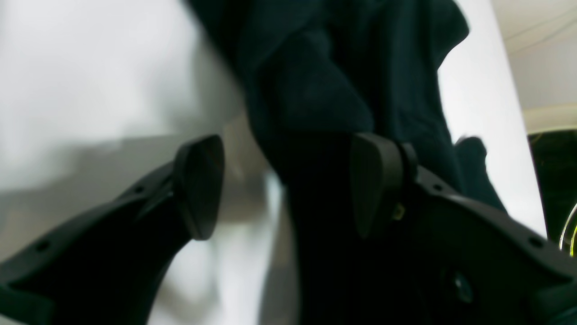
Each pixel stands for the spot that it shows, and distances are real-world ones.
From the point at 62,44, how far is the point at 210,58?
0.06 metres

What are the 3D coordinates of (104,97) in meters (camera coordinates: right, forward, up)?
(-0.082, 0.105, 0.029)

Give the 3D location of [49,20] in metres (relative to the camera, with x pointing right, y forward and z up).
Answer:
(-0.099, 0.097, 0.059)

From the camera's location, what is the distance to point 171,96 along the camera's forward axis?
121 mm

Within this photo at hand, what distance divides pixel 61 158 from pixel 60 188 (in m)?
0.01

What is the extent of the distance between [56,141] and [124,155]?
23mm

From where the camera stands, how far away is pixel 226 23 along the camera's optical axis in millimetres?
133

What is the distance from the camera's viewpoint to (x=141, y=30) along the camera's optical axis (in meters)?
0.12

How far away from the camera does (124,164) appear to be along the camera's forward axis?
106 mm

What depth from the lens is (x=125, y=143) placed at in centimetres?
10.7

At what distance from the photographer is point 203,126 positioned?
128 mm

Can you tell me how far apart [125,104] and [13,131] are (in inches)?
1.49

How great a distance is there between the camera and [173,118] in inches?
4.73

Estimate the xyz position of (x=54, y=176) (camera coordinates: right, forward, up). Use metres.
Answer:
(-0.091, 0.092, -0.004)

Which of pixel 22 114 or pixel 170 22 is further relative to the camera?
pixel 170 22

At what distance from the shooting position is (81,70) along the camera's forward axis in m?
0.10

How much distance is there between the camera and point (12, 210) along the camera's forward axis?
8.4 centimetres

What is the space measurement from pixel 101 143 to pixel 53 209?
0.03 meters

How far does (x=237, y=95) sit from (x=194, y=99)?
0.02 m
